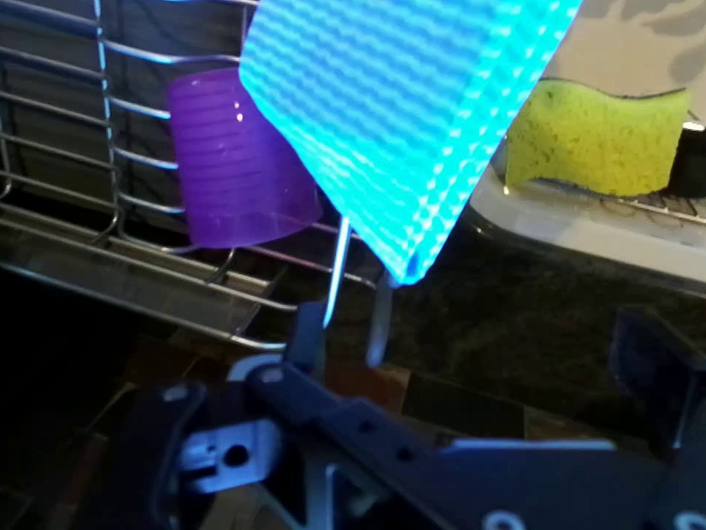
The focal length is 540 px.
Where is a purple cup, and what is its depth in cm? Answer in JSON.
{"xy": [248, 185], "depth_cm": 27.6}
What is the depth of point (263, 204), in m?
0.283
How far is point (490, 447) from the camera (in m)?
0.099
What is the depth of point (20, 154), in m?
0.385
